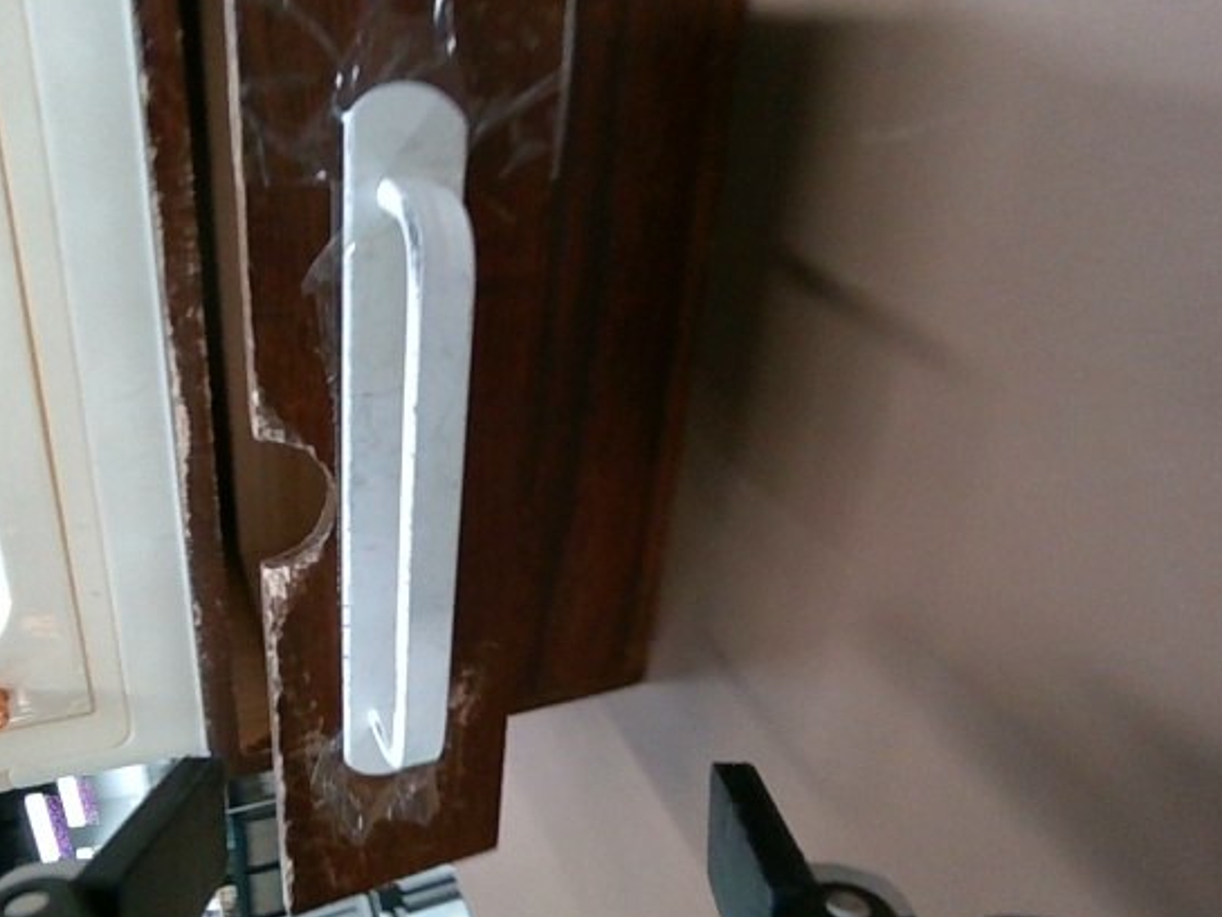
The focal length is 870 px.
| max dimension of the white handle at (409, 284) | 7.3 inches. |
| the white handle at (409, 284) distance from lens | 7.7 inches. |
